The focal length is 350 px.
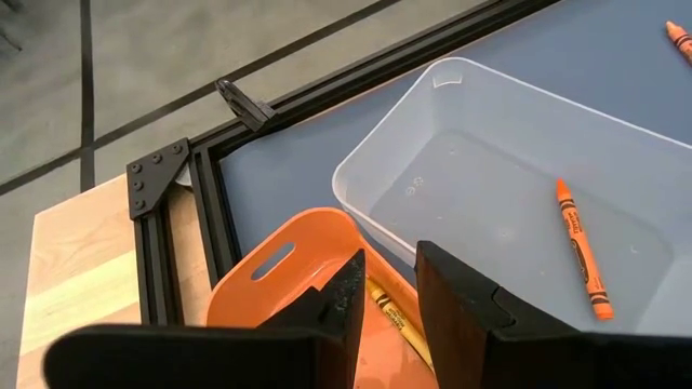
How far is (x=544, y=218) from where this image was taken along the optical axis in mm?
236

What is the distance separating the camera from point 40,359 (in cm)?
26.9

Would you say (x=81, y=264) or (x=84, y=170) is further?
(x=84, y=170)

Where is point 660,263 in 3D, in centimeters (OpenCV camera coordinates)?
(18.9, 3.9, 21.0)

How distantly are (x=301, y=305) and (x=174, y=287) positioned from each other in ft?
0.795

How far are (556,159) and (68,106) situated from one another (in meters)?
2.318

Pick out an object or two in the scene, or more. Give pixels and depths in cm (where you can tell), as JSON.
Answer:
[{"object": "orange tray", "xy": [270, 270], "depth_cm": 22.3}, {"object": "yellow crayon", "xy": [395, 319], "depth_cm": 21.8}, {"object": "clear tray", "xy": [488, 141]}]

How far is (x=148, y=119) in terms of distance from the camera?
64.44 inches

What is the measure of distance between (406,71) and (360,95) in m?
0.048

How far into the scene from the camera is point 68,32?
2.172 m

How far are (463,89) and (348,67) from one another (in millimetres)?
121

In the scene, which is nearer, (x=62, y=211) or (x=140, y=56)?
(x=62, y=211)

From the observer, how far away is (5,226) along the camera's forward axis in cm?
152.8

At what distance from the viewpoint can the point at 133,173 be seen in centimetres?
31.0

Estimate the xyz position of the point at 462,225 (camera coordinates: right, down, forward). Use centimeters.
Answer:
(8.0, 1.9, 24.7)

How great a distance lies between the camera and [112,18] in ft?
6.985

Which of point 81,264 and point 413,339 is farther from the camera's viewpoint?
point 81,264

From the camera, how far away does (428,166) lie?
27.3cm
